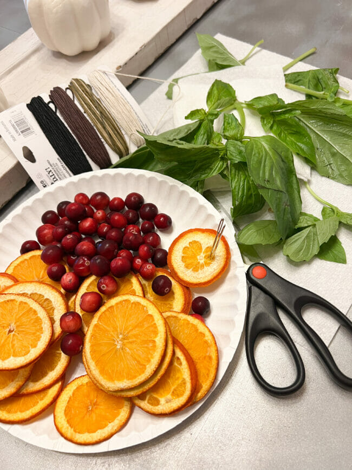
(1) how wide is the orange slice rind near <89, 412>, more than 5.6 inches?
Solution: no
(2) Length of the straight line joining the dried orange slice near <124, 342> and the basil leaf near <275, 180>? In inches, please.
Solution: My estimate is 7.3 inches.
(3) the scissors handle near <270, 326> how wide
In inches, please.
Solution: Maybe 1.4 inches.
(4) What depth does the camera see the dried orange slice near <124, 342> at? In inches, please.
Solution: I'd say 15.7 inches.
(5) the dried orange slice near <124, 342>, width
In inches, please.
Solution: 2.9 inches or so.
